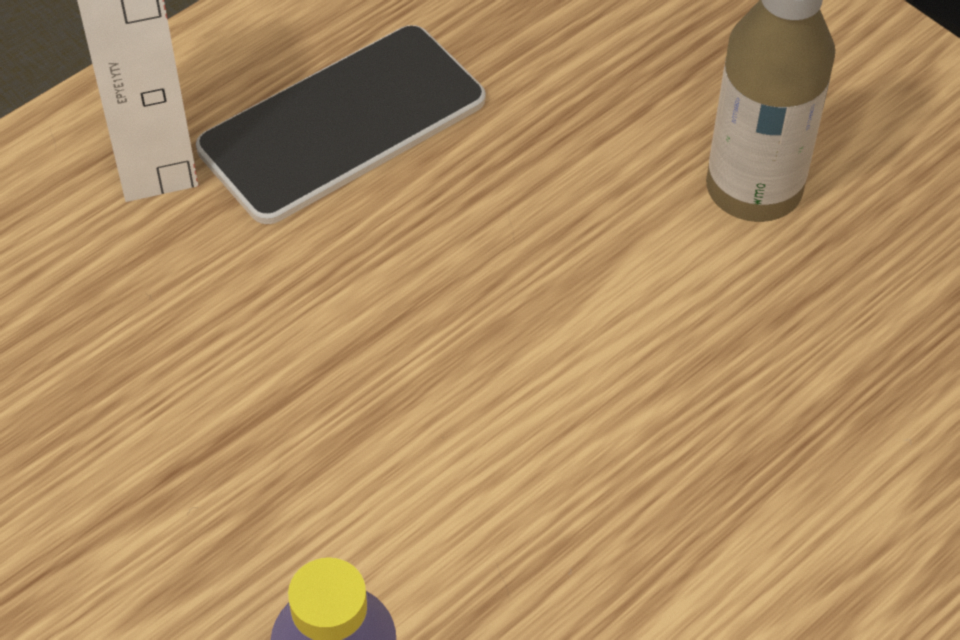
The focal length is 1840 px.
What distance separates the point at column 762, row 170 from the camera?
Answer: Approx. 962 mm
Taking depth into account, what's the distance between the phone at column 339, row 123 and the point at column 709, row 628?
Answer: Approx. 356 mm
Which is farther away in this picture, the point at column 92, row 581 or the phone at column 339, row 123?
Answer: The phone at column 339, row 123
How far from the camera would you say the point at column 569, row 70 is?
Answer: Approx. 1061 mm
Roughly how far is the point at column 762, row 170 from the point at column 92, row 581 in the actual scene?
Answer: Approx. 398 mm
Range to the point at column 720, row 44?
Answer: Approx. 1074 mm
please estimate depth for the point at column 709, row 628
Answer: Approx. 856 mm
Along the viewing direction, how far away is the point at column 304, row 546?
Answer: Approx. 880 mm
